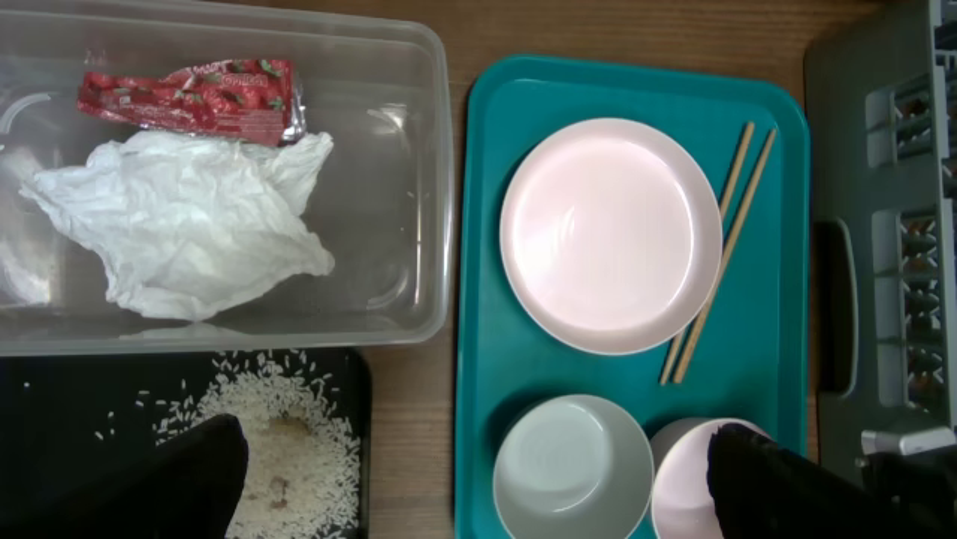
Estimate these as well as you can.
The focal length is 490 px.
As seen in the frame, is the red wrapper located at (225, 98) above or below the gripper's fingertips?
In the frame, the red wrapper located at (225, 98) is above the gripper's fingertips.
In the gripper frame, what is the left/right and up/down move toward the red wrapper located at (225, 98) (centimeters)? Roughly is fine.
The alignment correction needed for the red wrapper located at (225, 98) in the tool frame is 17 cm to the left and 3 cm up.
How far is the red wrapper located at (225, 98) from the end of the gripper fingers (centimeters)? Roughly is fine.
About 32 cm from the red wrapper located at (225, 98).
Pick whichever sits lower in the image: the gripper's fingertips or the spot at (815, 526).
The spot at (815, 526) is lower in the image.
